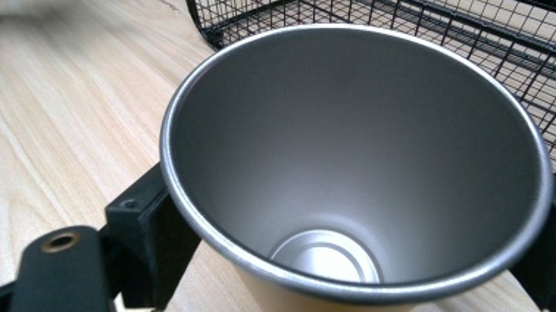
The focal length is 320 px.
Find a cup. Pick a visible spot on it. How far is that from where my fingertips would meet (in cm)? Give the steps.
Where the fingertips would meet: pixel (332, 153), depth ≈ 11.2 cm
Cup: pixel (355, 158), depth ≈ 11.8 cm
Forward = object depth − fingertip depth = 11.8 − 11.2 = 0.6 cm
Right of the fingertips ≈ 0.9 cm
Down from the fingertips ≈ 0.2 cm
Distance = √(forward² + right² + down²) = √(0.6² + 0.9² + 0.2²) = 1.1 cm
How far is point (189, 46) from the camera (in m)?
0.304
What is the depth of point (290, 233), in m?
0.135
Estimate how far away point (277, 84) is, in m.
0.096
